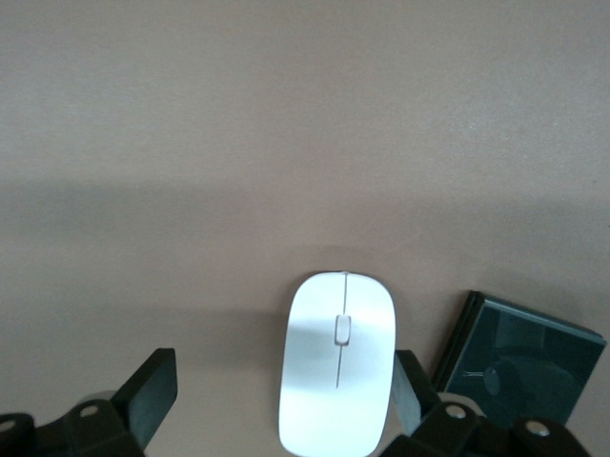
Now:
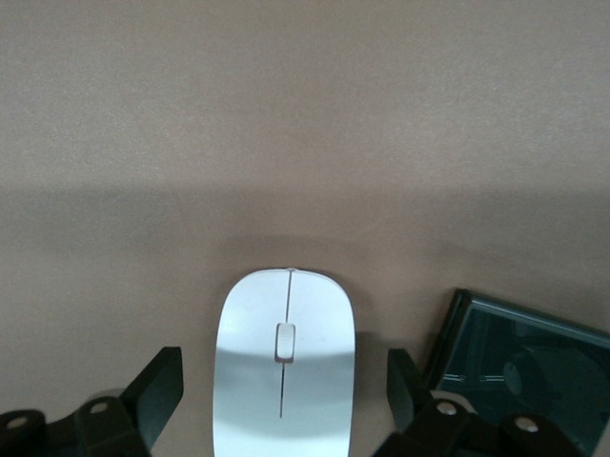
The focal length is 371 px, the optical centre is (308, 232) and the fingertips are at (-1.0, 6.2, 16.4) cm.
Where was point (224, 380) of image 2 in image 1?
[293, 358]
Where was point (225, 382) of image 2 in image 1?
[294, 359]
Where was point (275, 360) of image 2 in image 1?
[334, 343]
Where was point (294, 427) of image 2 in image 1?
[346, 396]
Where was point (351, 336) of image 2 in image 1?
[393, 326]
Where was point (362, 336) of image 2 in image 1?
[396, 327]
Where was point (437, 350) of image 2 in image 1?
[452, 342]
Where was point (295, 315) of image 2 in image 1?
[351, 309]
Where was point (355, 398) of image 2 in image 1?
[392, 378]
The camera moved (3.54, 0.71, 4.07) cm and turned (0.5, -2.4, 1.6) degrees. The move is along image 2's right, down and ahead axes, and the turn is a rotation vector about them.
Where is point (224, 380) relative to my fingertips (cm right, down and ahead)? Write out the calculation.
In image 1: (293, 358)
Lens distortion: small
Without the rotation = (293, 358) rotated by (-0.5, 2.4, -1.6) degrees = (312, 362)
Shift in x = 312 − 224 = 88 px
Pixels from centre = 312 − 308 = 4 px
Depth = (focal length × move right − pixels from centre × move ahead) / shift = (371 × 3.54 − 4 × 4.07) / 88 = (1313.34 − 16.28) / 88 = 1297.06 / 88 = 14.7 cm
Right of the camera = (x − centre x) × depth / focal length = (224 − 308) × 14.7 / 371 = -3.3 cm
Down from the camera = (y − centre y) × depth / focal length = (380 − 232) × 14.7 / 371 = 5.9 cm
Offset = (right, down, depth) − fingertips = (-3.3, 5.9, 14.7) − (-1.0, 6.2, 16.4) = (-2.3, -0.3, -1.7) cm
Between the fingers? maybe
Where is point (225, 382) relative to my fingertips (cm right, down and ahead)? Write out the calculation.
In image 1: (294, 359)
Lens distortion: small
Without the rotation = (294, 359) rotated by (-0.5, 2.4, -1.6) degrees = (313, 363)
Shift in x = 313 − 225 = 88 px
Pixels from centre = 313 − 308 = 5 px
Depth = (focal length × move right − pixels from centre × move ahead) / shift = (371 × 3.54 − 5 × 4.07) / 88 = (1313.34 − 20.35) / 88 = 1292.99 / 88 = 14.7 cm
Right of the camera = (x − centre x) × depth / focal length = (225 − 308) × 14.7 / 371 = -3.3 cm
Down from the camera = (y − centre y) × depth / focal length = (382 − 232) × 14.7 / 371 = 5.9 cm
Offset = (right, down, depth) − fingertips = (-3.3, 5.9, 14.7) − (-1.0, 6.2, 16.4) = (-2.3, -0.3, -1.7) cm
Between the fingers? maybe
